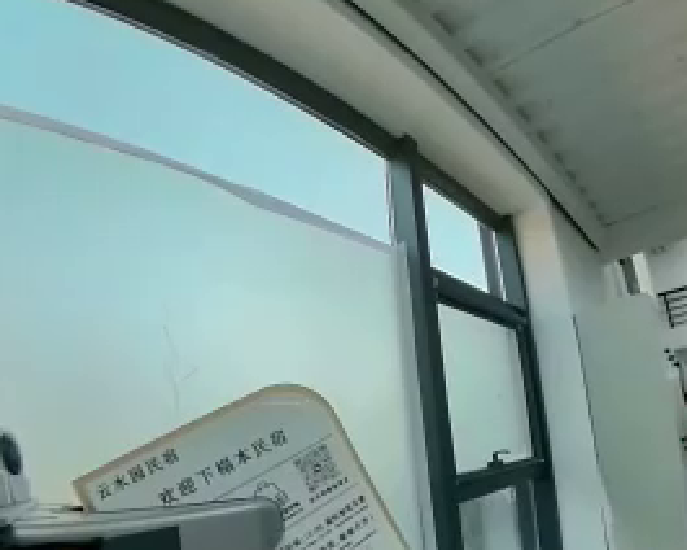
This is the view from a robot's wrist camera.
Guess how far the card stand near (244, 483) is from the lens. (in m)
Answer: 0.16 m
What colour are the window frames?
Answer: The window frames are dark grey.
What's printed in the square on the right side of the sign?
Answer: a QR code
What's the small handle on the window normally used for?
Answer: opening and latching the window
